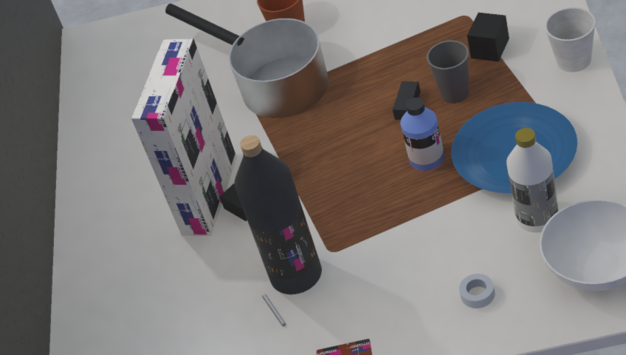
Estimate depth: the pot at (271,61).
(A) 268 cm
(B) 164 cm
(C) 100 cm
A
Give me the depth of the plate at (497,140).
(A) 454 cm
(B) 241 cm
B
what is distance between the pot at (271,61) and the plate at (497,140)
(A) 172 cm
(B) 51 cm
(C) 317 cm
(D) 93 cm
B
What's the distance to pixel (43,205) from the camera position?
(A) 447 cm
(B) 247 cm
B
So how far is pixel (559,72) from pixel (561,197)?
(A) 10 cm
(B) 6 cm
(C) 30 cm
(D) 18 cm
C
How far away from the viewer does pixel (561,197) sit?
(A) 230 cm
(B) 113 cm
A
